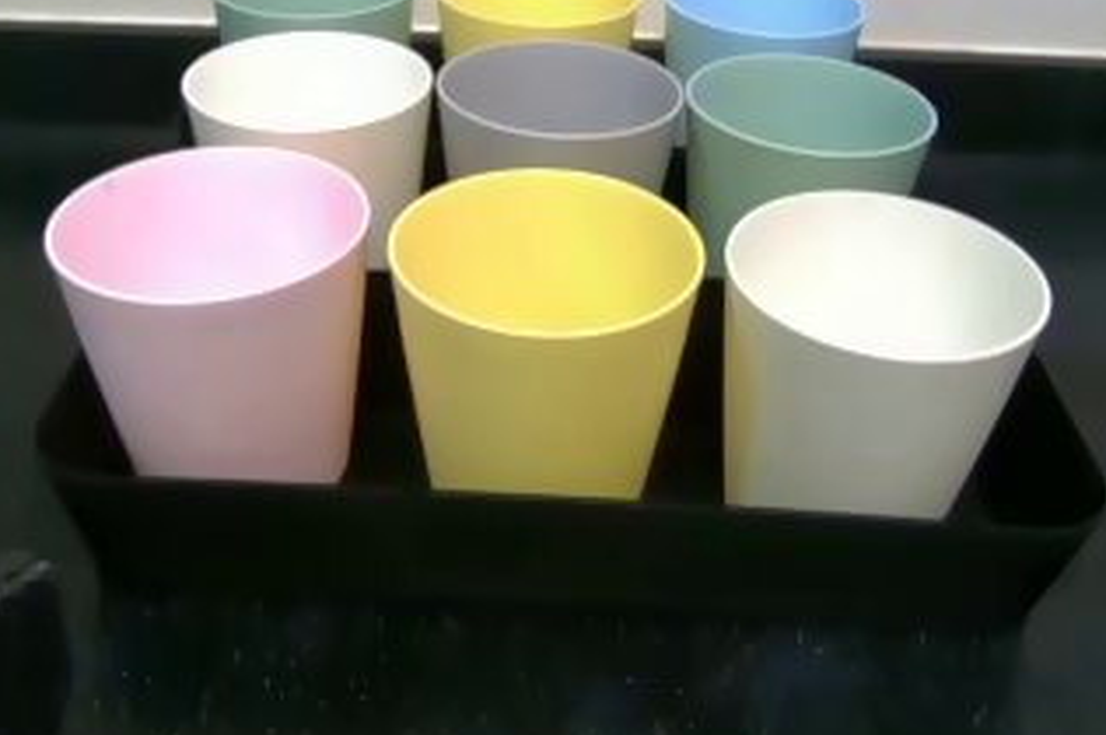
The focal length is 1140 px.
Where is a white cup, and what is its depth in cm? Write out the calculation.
Location: (887, 292)
Edges: (870, 511), (893, 197)
Size in the image = sqrt((893 - 870)^2 + (511 - 197)^2) = 315 px
Real size: about 8.0 cm
Distance from the camera = focal length * real size / size in the image = 1140 * 8.0 / 315 = 29.0 cm
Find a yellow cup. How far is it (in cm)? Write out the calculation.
Location: (544, 257)
Edges: (532, 490), (551, 169)
Size in the image = sqrt((551 - 532)^2 + (490 - 169)^2) = 322 px
Real size: about 8.3 cm
Distance from the camera = focal length * real size / size in the image = 1140 * 8.3 / 322 = 29.4 cm
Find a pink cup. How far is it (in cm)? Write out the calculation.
Location: (201, 243)
Edges: (197, 473), (211, 148)
Size in the image = sqrt((211 - 197)^2 + (473 - 148)^2) = 325 px
Real size: about 8.5 cm
Distance from the camera = focal length * real size / size in the image = 1140 * 8.5 / 325 = 29.8 cm
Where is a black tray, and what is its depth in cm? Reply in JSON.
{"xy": [372, 537], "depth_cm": 27.5}
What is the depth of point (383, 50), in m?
0.36
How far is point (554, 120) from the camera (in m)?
0.38
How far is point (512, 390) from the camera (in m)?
0.25
